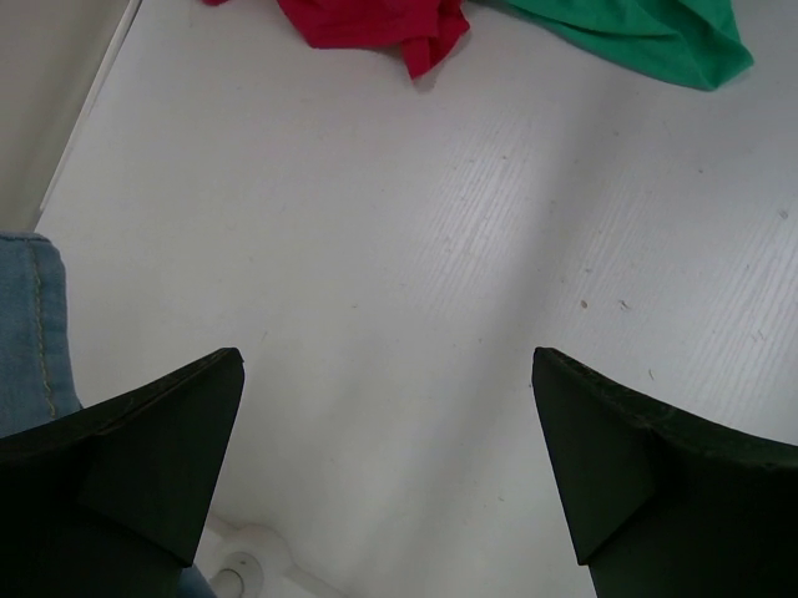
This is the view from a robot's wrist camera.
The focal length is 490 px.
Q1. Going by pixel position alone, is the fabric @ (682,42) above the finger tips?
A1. Yes.

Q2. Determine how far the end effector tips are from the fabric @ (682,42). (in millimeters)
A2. Around 351 millimeters.

